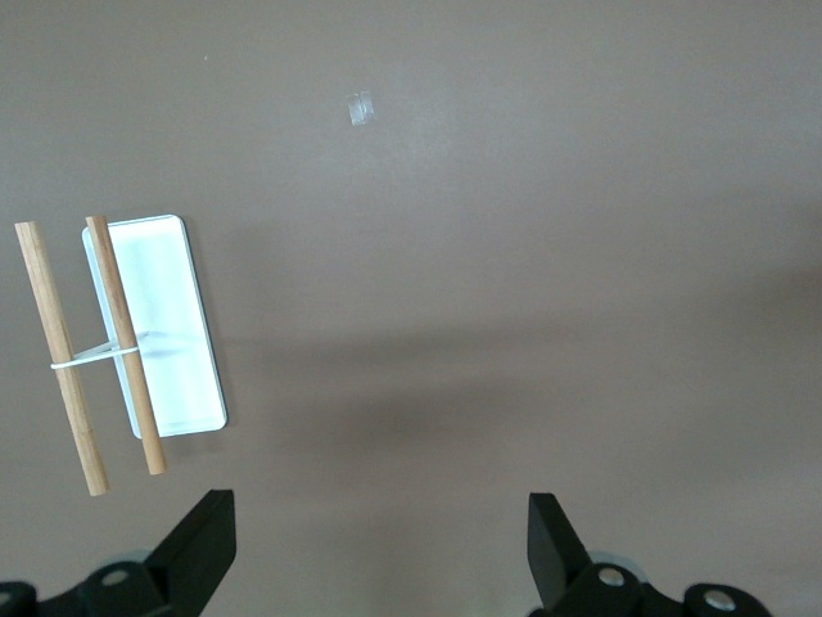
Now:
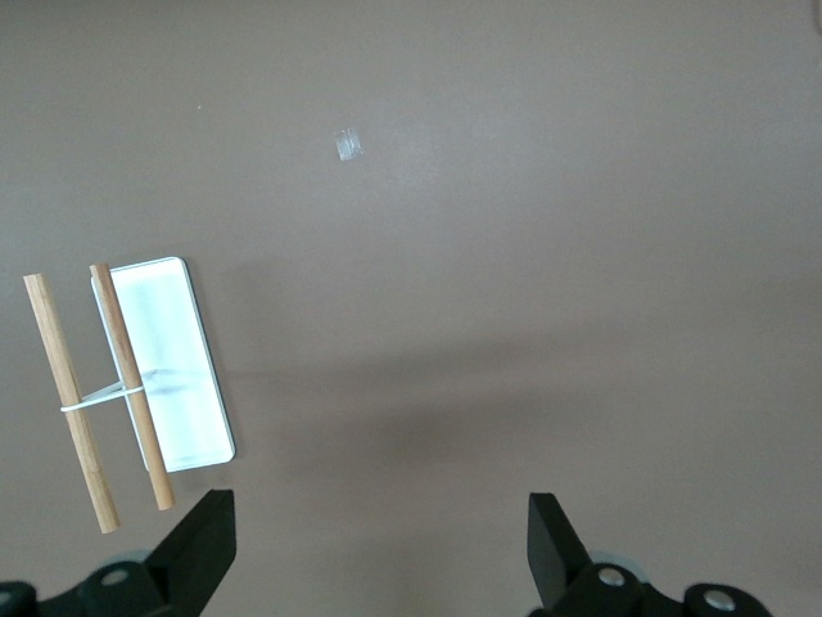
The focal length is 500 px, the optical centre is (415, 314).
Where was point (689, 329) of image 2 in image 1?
[689, 317]
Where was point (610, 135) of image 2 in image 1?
[627, 117]
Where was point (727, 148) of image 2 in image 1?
[740, 138]
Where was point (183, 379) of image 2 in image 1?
[176, 343]
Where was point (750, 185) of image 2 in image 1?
[760, 177]
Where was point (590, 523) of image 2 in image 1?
[579, 504]
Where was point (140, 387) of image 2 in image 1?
[135, 348]
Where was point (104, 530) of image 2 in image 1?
[93, 492]
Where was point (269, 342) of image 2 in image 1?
[267, 309]
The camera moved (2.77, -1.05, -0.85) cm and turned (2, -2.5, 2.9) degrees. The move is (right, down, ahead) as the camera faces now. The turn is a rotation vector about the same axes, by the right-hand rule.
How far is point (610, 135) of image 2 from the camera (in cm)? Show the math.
Match in image 1: (627, 117)
Lens distortion: small
With the camera's turn undone = (627, 117) rotated by (-2, 2.5, -2.9) degrees = (640, 122)
Parallax in x = 640 − 610 = 30 px
Pixels from centre = 640 − 415 = 225 px
Depth = (focal length × move right − pixels from centre × move ahead) / parallax = (500 × 2.77 − 225 × (-0.85)) / 30 = (1385 − (-191.25)) / 30 = 1576.25 / 30 = 52.5 cm
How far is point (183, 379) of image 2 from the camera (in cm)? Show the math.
Match in image 1: (176, 343)
Lens distortion: small
With the camera's turn undone = (176, 343) rotated by (-2, 2.5, -2.9) degrees = (204, 371)
Parallax in x = 204 − 183 = 21 px
Pixels from centre = 204 − 415 = -211 px
Depth = (focal length × move right − pixels from centre × move ahead) / parallax = (500 × 2.77 − (-211) × (-0.85)) / 21 = (1385 − 179.35) / 21 = 1205.65 / 21 = 57.4 cm
